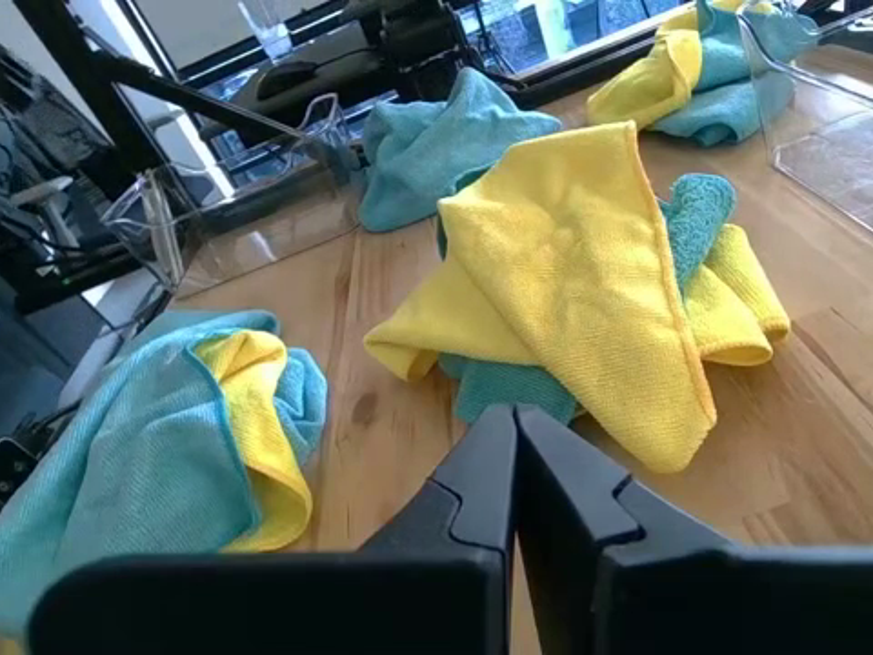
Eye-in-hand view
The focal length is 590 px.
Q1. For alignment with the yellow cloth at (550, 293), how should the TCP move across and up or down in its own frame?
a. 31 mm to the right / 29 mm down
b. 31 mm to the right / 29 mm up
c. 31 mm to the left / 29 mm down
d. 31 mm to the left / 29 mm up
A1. a. 31 mm to the right / 29 mm down

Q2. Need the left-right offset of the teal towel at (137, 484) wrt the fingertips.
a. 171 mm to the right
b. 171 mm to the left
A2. b. 171 mm to the left

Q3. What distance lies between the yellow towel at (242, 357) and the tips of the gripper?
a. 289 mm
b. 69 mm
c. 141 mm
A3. a. 289 mm

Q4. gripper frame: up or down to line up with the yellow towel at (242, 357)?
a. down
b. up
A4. a. down

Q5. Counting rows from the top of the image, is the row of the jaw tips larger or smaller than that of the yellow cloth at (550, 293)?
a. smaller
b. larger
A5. b. larger

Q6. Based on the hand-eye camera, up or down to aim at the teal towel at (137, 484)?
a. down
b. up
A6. a. down

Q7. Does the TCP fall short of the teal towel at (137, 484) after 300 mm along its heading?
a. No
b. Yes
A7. a. No

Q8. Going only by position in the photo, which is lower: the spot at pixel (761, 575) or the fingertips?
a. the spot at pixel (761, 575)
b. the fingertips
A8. a. the spot at pixel (761, 575)

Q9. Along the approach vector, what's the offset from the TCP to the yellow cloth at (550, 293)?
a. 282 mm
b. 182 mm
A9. b. 182 mm

